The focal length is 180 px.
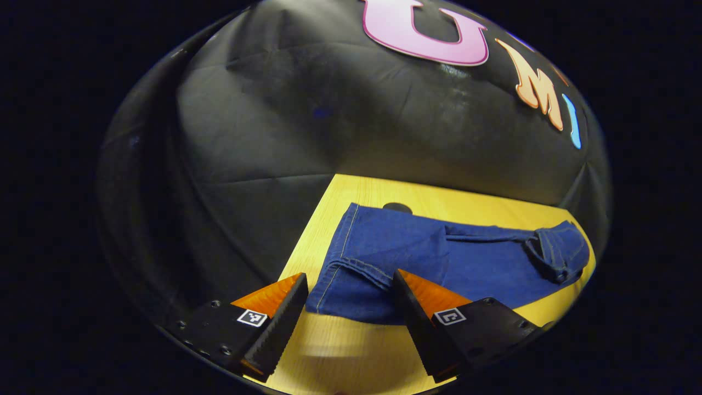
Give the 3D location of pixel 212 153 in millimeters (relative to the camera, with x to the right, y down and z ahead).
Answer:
(-392, -153, 366)

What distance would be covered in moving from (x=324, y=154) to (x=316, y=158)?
0.078ft

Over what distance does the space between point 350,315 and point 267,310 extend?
9.0 cm

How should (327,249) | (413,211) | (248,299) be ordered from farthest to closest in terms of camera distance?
(413,211)
(327,249)
(248,299)

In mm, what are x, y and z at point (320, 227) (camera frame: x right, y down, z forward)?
(-47, 48, 267)

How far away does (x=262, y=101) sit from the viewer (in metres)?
0.301

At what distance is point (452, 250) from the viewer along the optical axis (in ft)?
0.731

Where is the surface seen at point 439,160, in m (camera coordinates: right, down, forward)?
(0.200, -0.104, 0.351)

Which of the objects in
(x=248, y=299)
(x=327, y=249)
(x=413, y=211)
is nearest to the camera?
(x=248, y=299)

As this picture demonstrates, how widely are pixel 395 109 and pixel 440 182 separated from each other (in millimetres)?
223

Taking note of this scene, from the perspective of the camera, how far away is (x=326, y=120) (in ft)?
1.080

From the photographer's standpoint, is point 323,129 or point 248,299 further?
point 323,129

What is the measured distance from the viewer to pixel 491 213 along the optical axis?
0.342 m

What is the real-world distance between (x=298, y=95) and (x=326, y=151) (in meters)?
0.160

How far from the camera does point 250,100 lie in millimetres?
296

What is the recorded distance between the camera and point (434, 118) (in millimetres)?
291

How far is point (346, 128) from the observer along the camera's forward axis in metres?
0.336

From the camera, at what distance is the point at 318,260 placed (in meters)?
0.208

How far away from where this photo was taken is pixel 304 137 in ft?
1.177

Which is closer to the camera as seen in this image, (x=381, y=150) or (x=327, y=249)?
(x=327, y=249)

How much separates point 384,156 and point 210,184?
1.671 feet

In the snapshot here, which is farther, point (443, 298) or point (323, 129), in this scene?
point (323, 129)

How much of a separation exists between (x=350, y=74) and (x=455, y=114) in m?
0.229
